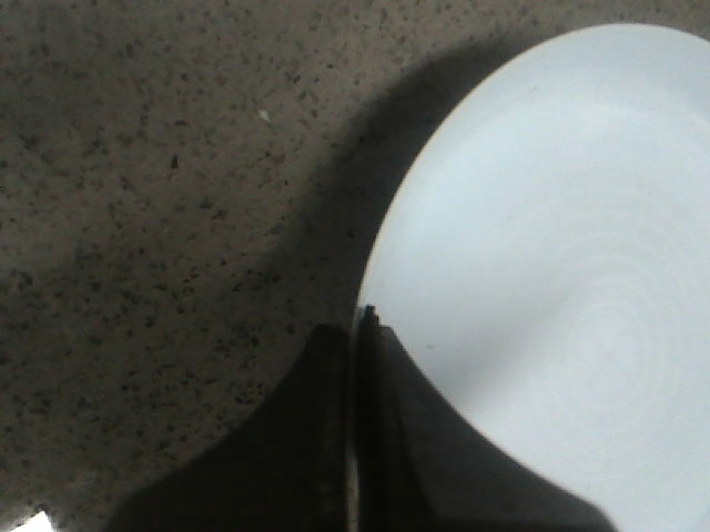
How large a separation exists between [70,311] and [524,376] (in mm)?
131

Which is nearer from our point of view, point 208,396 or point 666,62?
point 208,396

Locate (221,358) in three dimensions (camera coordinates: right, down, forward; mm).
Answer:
(-36, 31, 145)

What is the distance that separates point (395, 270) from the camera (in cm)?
15.4

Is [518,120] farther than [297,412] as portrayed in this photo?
Yes

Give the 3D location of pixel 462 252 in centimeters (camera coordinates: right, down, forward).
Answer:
(3.2, 0.3, 16.3)

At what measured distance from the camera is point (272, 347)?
150 mm

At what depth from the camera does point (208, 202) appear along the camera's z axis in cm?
14.8

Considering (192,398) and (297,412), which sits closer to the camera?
(297,412)

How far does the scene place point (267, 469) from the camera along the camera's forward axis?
0.066 m

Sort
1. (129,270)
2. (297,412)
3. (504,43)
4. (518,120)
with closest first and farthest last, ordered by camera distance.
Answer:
(297,412), (129,270), (518,120), (504,43)

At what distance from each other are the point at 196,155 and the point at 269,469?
0.334ft

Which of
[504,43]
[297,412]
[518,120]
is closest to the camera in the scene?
[297,412]

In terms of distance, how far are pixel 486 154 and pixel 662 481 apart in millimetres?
129

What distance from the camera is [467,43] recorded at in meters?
0.182

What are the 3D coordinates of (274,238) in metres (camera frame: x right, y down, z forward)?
(-0.023, -0.001, 0.153)

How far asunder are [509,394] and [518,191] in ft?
0.207

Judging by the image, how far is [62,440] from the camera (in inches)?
5.17

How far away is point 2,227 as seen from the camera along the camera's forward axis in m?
0.131

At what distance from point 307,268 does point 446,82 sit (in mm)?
77

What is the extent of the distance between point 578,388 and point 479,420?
0.037 metres

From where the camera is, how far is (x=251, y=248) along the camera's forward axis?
15.1cm

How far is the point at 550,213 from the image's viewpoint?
0.174 m
